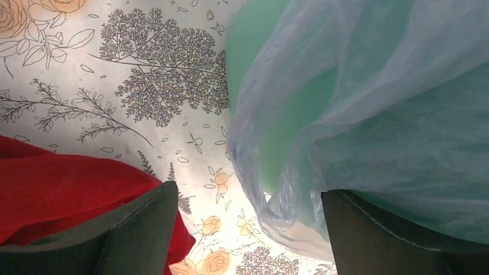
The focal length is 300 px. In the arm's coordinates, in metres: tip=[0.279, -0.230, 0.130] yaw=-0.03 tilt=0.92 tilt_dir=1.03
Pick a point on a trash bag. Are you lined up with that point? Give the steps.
Trash bag: at (406, 61)
Spot straight below the gripper: (176, 156)
Offset right in the picture ≈ 0.027 m
Offset up in the picture ≈ 0.055 m
Picture right, in the arm's axes = (cos(yaw), sin(yaw)) = (cos(-0.03), sin(-0.03)) = (1.000, -0.030)
Picture up, in the arm's axes = (-sin(yaw), cos(yaw)) = (0.030, 1.000)
Move = offset right × picture right + offset up × picture up = 0.027 × (1.000, -0.030) + 0.055 × (0.030, 1.000) = (0.029, 0.054) m
Target = tip + move = (0.279, -0.230) + (0.029, 0.054) = (0.308, -0.176) m
Length of the move = √(0.029² + 0.054²) = 0.061 m
Lined up (within 0.02 m)? 0.061 ≥ 0.02, so no
